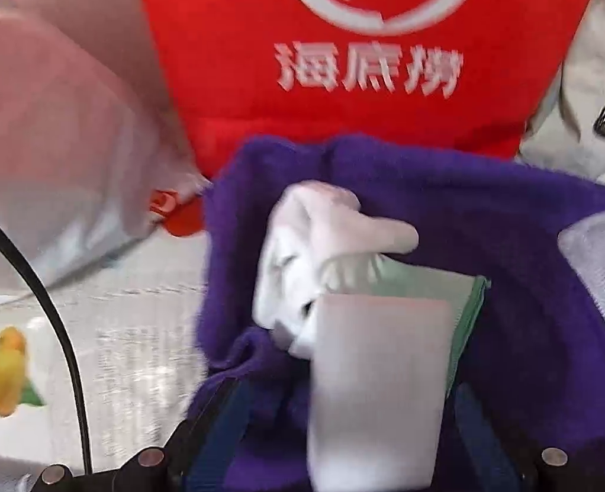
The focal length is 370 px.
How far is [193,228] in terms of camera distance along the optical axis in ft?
0.758

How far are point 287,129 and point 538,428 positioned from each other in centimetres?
22.6

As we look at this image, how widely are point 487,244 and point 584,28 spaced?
7.08 inches

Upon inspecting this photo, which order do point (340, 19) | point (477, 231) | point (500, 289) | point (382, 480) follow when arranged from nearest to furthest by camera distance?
1. point (382, 480)
2. point (340, 19)
3. point (500, 289)
4. point (477, 231)

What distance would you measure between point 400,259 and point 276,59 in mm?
132

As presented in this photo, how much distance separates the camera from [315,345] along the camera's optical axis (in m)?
0.124

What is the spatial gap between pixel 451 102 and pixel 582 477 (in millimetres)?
192

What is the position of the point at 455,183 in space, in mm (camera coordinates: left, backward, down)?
(-98, -220, -43)

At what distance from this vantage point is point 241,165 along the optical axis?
20.9cm

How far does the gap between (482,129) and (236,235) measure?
16.1 cm

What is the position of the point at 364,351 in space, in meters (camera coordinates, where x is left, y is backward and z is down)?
(-0.022, -0.123, 0.037)

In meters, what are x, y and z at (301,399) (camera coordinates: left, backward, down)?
(0.002, -0.163, 0.073)

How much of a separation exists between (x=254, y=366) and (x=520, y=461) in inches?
4.10

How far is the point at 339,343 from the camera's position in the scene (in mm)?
123

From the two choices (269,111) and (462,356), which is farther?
(269,111)

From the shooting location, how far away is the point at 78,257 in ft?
0.628

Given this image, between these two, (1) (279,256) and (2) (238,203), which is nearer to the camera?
(1) (279,256)

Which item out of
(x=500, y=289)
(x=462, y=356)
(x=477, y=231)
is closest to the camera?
(x=462, y=356)

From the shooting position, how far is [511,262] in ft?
0.666

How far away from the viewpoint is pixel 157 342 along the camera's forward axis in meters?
0.193

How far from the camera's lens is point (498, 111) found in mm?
186

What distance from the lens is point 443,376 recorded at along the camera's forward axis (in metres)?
0.126

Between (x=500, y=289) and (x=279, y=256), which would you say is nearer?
(x=279, y=256)
